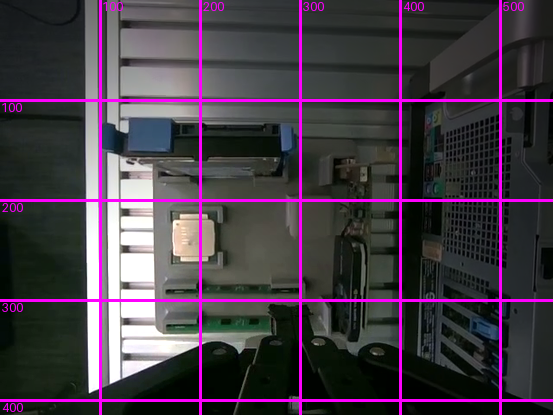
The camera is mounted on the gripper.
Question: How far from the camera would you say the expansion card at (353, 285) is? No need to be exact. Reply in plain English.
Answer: The expansion card at (353, 285) has a depth from the camera of 296 mm.

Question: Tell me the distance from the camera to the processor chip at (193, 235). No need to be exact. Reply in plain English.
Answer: Measured from the camera, the processor chip at (193, 235) is 348 mm away.

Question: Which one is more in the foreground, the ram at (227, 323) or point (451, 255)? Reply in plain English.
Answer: Looking at the ram at (227, 323) and point (451, 255), what sits nearer the lens is point (451, 255).

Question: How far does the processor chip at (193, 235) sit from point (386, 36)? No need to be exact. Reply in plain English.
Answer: A string stretched from point (386, 36) to the processor chip at (193, 235) would measure 299 mm.

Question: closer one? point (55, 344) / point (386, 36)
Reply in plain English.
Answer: Of point (55, 344) and point (386, 36), nearest the camera position is point (386, 36).

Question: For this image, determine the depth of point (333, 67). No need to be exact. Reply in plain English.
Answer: The distance from the camera to point (333, 67) comes out to 369 mm.

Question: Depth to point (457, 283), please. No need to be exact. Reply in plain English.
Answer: Along the camera's viewing axis, point (457, 283) is 317 mm out.

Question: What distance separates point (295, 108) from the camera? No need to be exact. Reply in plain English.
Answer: Point (295, 108) sits 369 mm from the camera.

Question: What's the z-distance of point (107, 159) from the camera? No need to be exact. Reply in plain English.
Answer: The z-distance from the camera to point (107, 159) is 369 mm.

